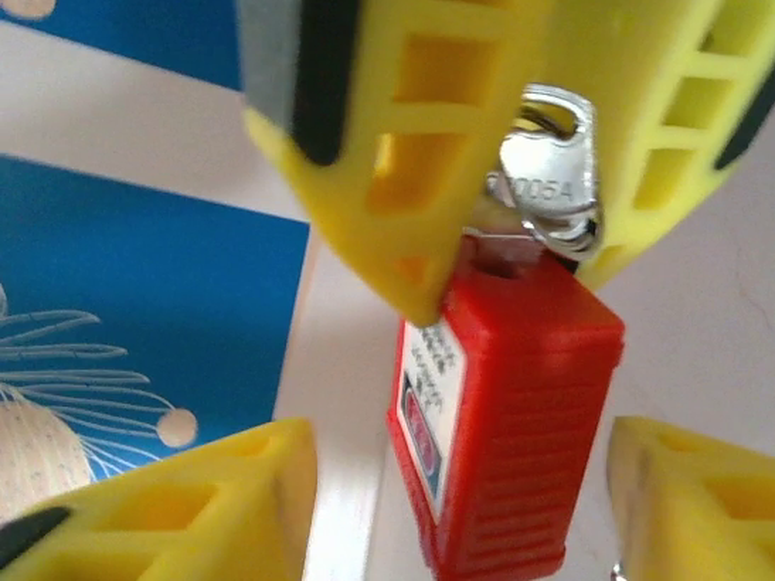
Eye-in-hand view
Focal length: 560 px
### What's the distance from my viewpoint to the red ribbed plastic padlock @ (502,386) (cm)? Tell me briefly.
Roughly 6.7 centimeters from the viewpoint.

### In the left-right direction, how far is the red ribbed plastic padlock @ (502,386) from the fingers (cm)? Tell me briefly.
Maybe 0.4 centimeters right.

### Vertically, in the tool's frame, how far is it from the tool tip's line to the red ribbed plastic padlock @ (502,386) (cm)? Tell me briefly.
A correction of 2.7 centimeters up.

